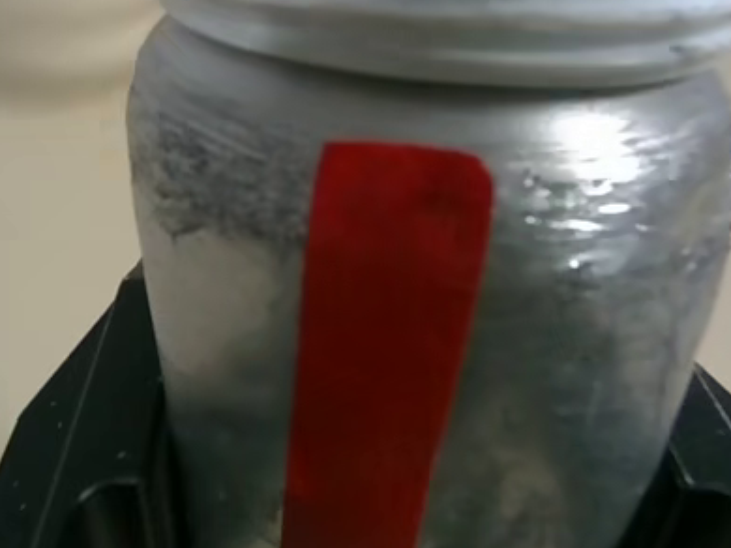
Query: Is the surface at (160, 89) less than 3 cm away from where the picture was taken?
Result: no
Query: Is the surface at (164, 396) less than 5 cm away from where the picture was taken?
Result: no
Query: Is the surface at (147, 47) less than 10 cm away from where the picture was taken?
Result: yes
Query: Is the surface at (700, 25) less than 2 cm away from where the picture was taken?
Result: no
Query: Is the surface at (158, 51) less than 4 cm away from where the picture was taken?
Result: no
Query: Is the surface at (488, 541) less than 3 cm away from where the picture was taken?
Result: no
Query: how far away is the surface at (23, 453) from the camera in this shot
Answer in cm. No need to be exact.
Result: 6 cm
